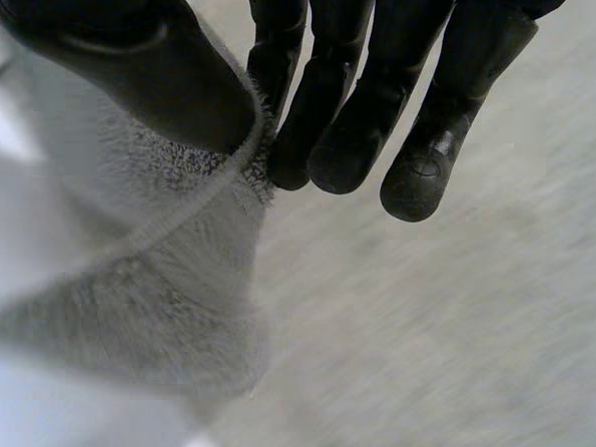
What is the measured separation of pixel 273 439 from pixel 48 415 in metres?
0.304

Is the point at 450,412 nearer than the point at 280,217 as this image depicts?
Yes

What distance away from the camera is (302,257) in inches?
23.72

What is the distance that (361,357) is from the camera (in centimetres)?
56.3

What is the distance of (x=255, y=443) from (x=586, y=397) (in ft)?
1.447

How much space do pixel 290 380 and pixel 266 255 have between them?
189 millimetres

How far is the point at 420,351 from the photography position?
545 millimetres

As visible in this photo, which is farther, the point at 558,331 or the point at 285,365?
the point at 285,365

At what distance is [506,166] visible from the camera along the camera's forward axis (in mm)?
544

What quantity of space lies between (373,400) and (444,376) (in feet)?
0.335

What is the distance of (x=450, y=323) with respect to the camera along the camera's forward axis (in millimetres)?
539

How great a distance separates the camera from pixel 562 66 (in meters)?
0.540

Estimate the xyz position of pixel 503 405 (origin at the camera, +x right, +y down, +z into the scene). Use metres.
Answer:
(0.263, 0.233, 0.512)

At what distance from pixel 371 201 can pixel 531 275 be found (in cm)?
23.0

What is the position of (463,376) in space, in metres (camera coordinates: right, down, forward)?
(0.218, 0.202, 0.528)

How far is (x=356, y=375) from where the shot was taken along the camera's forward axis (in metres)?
0.562

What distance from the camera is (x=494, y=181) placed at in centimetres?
54.6

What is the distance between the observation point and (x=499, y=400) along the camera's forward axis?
514mm

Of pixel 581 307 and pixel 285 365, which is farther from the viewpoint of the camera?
pixel 285 365

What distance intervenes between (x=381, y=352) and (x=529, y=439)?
20.3 centimetres

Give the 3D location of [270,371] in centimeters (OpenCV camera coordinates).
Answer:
(-4.1, 22.2, 59.3)
